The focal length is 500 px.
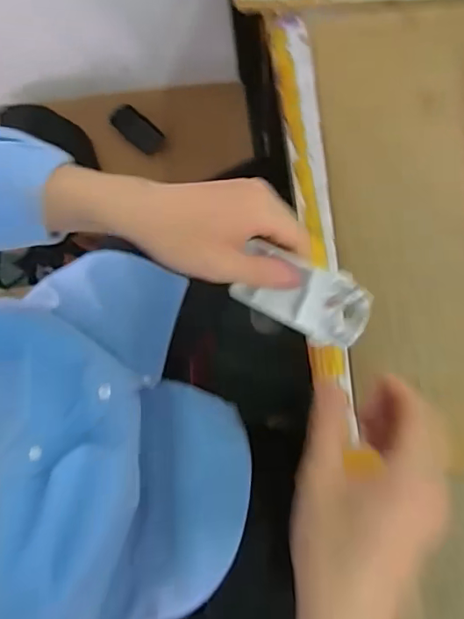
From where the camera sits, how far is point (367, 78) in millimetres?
500

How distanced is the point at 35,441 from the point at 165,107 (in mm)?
656

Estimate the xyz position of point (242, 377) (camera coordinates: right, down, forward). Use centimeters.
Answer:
(3.3, 12.6, 115.1)

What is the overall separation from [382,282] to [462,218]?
10.2 cm

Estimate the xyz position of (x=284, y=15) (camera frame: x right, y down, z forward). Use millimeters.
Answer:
(59, -326, 496)

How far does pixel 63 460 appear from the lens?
0.461m

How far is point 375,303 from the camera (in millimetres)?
501

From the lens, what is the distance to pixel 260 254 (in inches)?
13.73

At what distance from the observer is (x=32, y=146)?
366 mm

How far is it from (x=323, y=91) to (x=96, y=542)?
0.470m

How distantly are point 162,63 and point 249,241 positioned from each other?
596 millimetres

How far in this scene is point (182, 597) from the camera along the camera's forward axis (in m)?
0.538

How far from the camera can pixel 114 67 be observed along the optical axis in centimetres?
82.3

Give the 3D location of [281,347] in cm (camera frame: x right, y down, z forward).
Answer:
(11.9, 6.3, 114.5)

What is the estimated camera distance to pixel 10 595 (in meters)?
0.379

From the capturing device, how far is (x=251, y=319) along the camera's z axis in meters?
1.173
